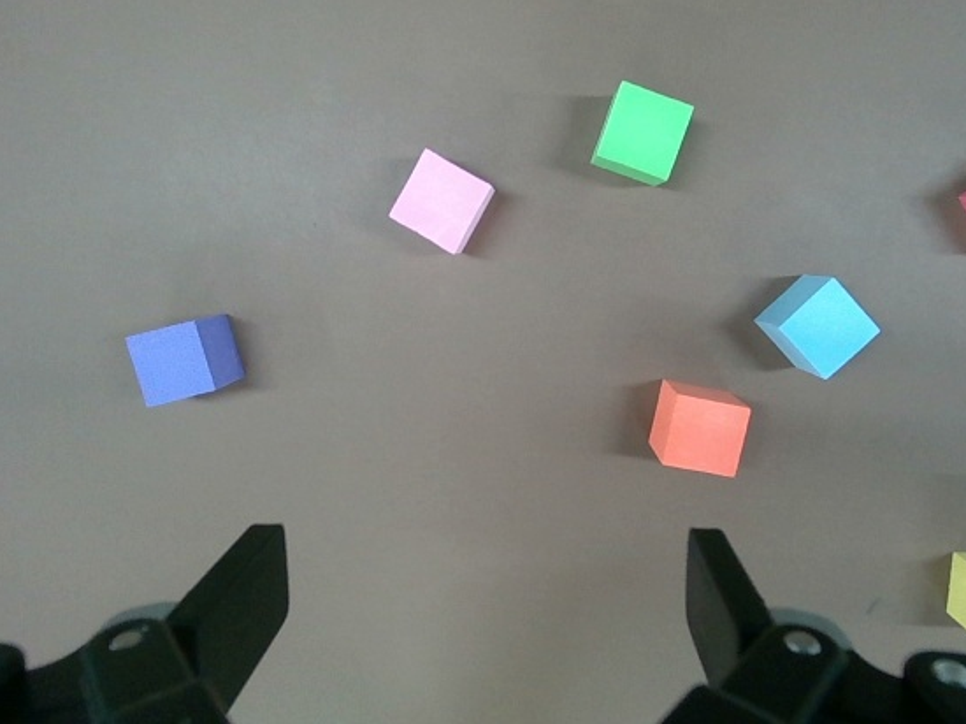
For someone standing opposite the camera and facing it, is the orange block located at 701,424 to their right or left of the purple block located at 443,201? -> left
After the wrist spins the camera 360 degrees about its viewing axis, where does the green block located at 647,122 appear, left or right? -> right
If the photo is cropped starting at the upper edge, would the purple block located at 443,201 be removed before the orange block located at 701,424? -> yes
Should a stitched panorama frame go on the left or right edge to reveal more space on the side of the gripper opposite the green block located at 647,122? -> left
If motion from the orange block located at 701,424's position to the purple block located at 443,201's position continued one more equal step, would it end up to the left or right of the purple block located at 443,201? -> left
